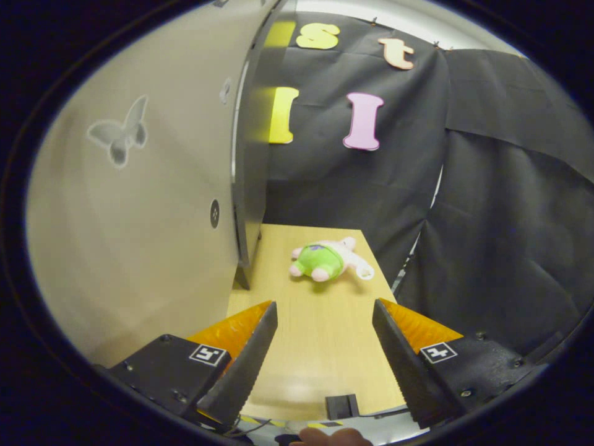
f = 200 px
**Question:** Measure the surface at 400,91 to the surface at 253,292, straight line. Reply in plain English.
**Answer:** The distance is about 115.7 cm.

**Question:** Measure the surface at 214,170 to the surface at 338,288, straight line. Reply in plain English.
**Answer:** The distance is about 46.2 cm.

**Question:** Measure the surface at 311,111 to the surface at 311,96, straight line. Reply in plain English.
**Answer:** The distance is about 9.6 cm.

